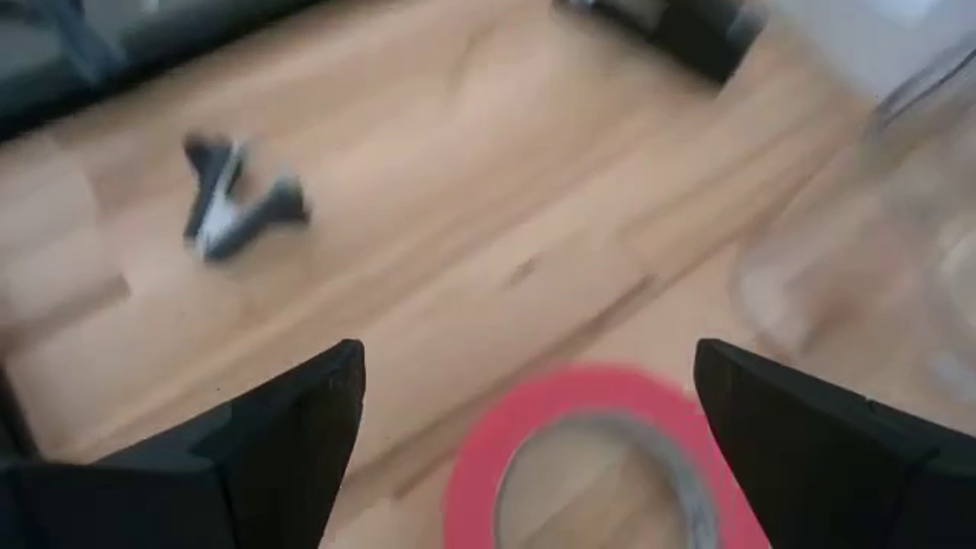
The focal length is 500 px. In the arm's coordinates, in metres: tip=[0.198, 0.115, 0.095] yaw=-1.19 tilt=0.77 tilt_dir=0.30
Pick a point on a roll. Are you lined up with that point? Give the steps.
Roll: pixel (612, 400)
Going straight down, the gripper lands at: (499, 429)
Gap right in the image ≈ 0.049 m
Gap up in the image ≈ 0.012 m
Image right, in the arm's axes = (cos(yaw), sin(yaw)) = (cos(-1.19), sin(-1.19)) = (0.372, -0.928)
Image up, in the arm's axes = (-sin(yaw), cos(yaw)) = (0.928, 0.372)
Move = gap right × image right + gap up × image up = 0.049 × (0.372, -0.928) + 0.012 × (0.928, 0.372) = (0.029, -0.041) m
New position = tip + move = (0.198, 0.115) + (0.029, -0.041) = (0.227, 0.074) m
Distance to move = √(0.029² + (-0.041)²) = 0.050 m
Lined up (within 0.02 m)? 0.050 ≥ 0.02, so no
